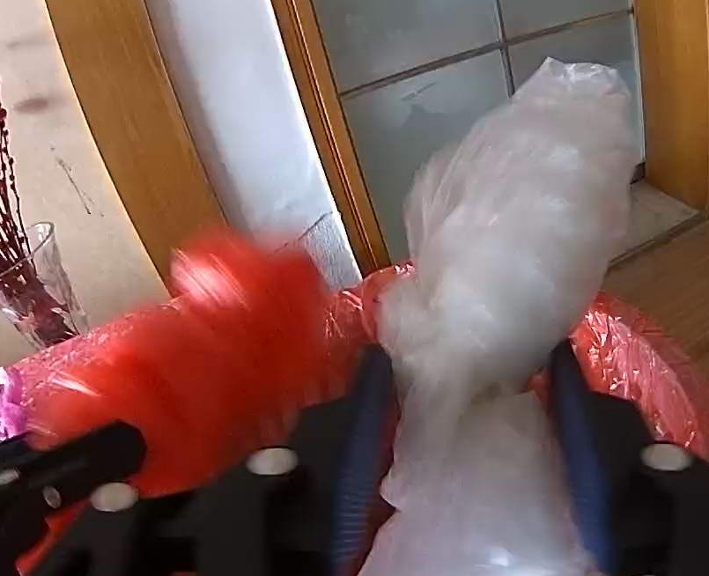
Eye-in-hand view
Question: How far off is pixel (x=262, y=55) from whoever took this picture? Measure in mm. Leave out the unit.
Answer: 839

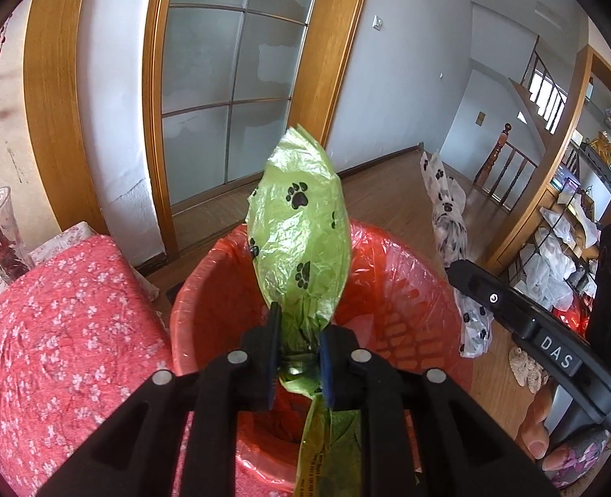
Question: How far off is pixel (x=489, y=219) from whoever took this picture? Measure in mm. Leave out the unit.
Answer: 2372

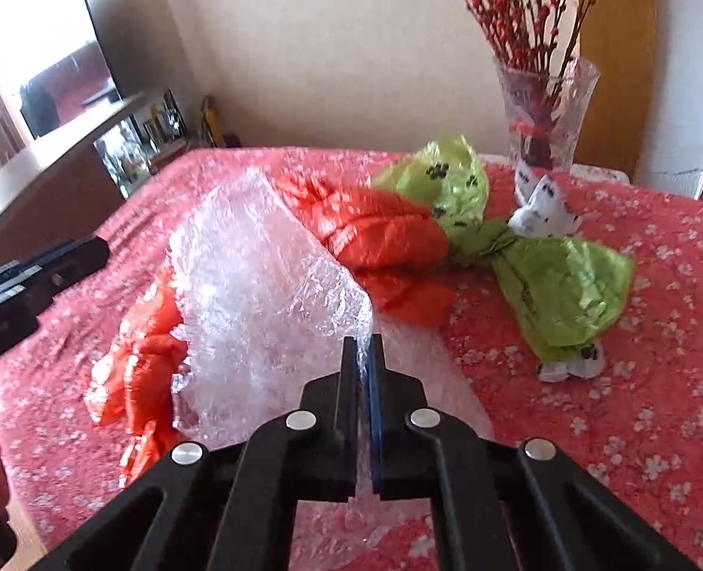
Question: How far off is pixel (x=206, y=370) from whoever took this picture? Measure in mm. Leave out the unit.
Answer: 161

